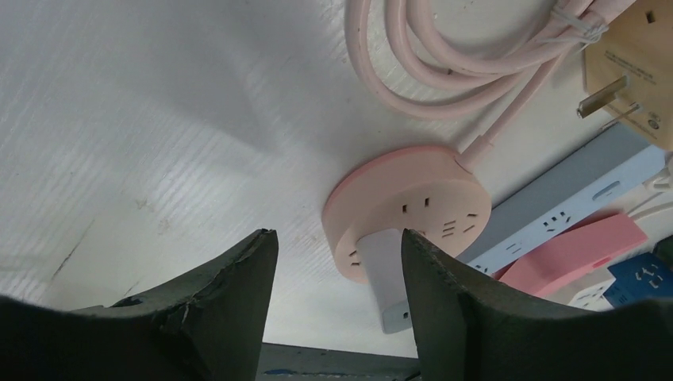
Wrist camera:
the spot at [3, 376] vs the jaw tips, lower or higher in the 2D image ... lower
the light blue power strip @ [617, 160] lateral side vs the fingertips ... right
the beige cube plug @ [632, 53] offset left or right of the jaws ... right 130 mm
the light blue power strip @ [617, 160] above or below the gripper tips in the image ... above
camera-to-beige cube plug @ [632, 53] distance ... 162 mm
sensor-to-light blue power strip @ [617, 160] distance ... 227 mm
